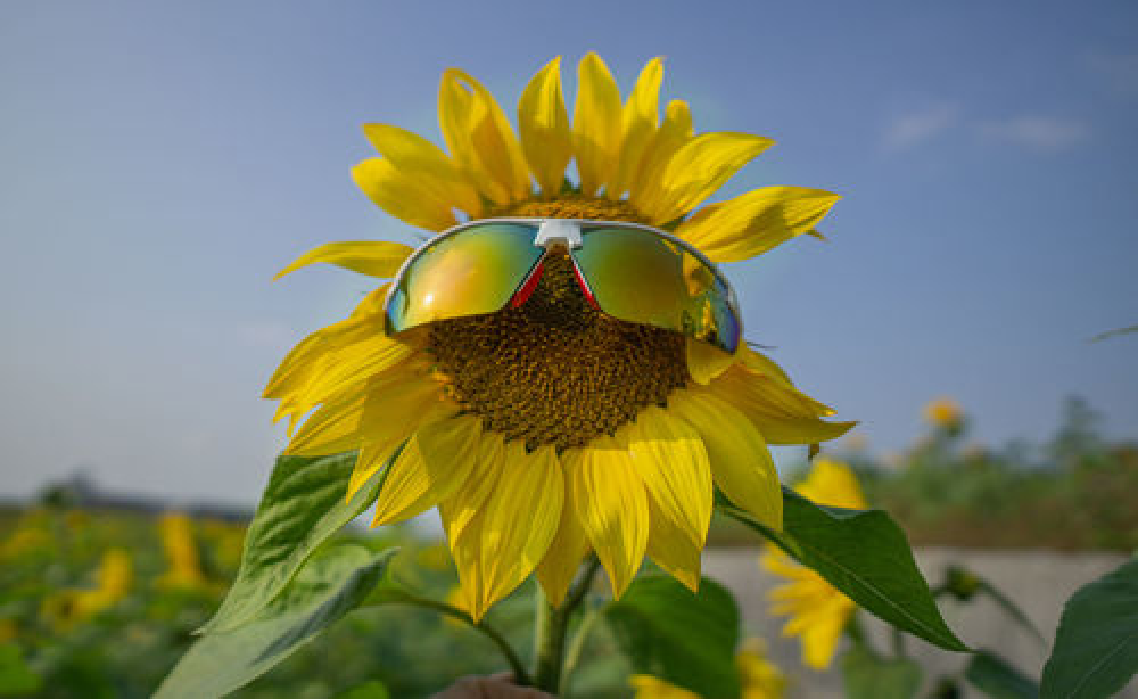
1. Please tell me the depth of the sunflower @ 556,365 as seen from the camera. Use a full sentence.
The camera is separated from the sunflower @ 556,365 by 16.2 in.
2. The sunflower @ 556,365 to the mirrored lens @ 658,285, how far? Use a full sentence.
The actual distance between the sunflower @ 556,365 and the mirrored lens @ 658,285 is close to 2.5 in.
3. What's the range from the camera to the sunflower center @ 556,365? Use a full sentence.
From the lens, the sunflower center @ 556,365 is about 16.2 in away.
4. Given 6.8 in, is the sunglasses frame @ 570,244 nearer the camera than that? (Y/N)
N
5. Length of the straight line joining the green leaf @ 859,563 and the sunflower center @ 556,365? Use a full sentence.
Taking depth into account, the green leaf @ 859,563 and the sunflower center @ 556,365 are 5.8 in apart.
